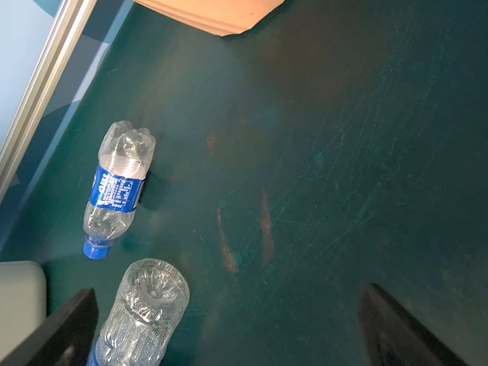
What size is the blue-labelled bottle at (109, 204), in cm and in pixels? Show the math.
Physical size ≈ 15.9 cm
Edge pixels: (93, 259), (133, 128)
Size in pixels = sqrt((133 - 93)^2 + (259 - 128)^2) = 137 px
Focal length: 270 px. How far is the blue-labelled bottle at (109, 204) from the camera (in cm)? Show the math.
Depth = focal length * physical size / size in pixels = 270 * 15.9 / 137 = 31.3 cm
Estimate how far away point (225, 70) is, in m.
0.279
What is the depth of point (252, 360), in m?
0.211
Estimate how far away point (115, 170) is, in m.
0.296
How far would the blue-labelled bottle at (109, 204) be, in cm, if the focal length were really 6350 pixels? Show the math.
Depth = focal length * physical size / size in pixels = 6350 * 15.9 / 137 = 737.0 cm
